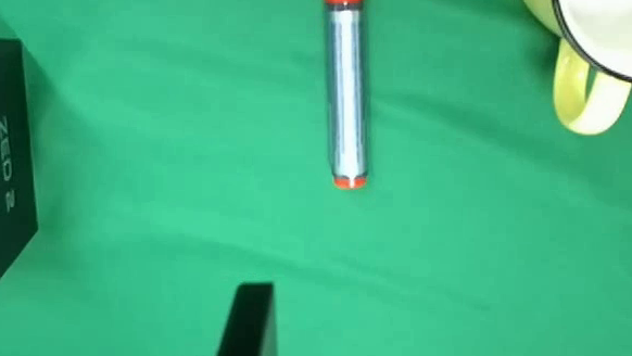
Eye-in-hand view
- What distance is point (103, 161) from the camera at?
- about 41.4 cm
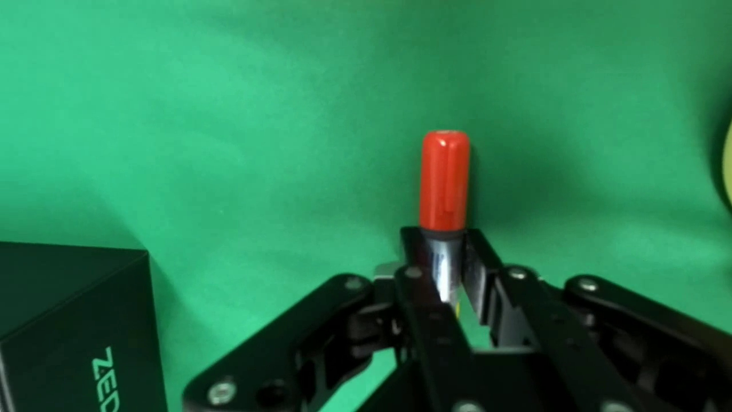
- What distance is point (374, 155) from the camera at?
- about 17.0 cm
